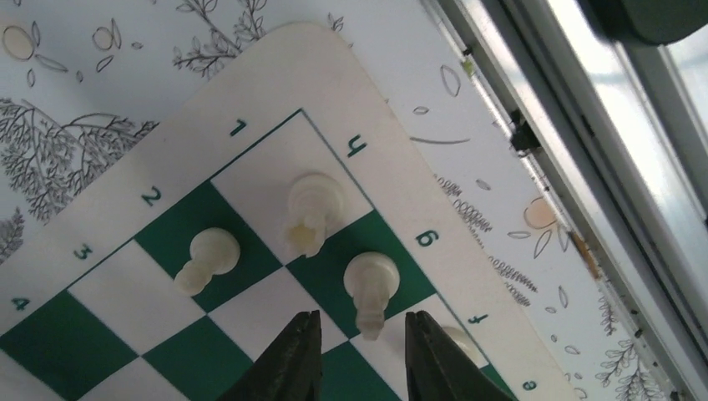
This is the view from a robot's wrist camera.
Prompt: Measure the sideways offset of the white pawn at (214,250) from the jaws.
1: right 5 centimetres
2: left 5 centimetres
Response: 2

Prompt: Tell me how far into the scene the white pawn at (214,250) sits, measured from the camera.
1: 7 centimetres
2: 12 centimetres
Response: 2

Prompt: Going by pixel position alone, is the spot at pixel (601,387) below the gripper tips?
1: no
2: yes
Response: 2

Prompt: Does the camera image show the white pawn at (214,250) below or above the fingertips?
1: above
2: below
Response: 1

